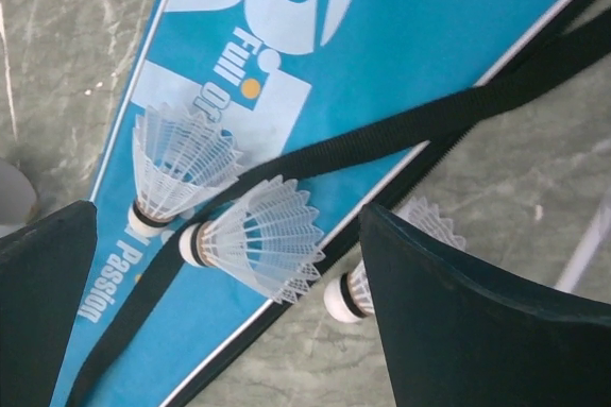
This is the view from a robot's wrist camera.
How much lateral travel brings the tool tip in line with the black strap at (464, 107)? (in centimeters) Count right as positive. 11.4
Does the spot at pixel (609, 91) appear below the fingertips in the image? no
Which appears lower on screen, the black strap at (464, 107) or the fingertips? the fingertips
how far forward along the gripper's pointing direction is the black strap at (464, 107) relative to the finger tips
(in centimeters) 8.1
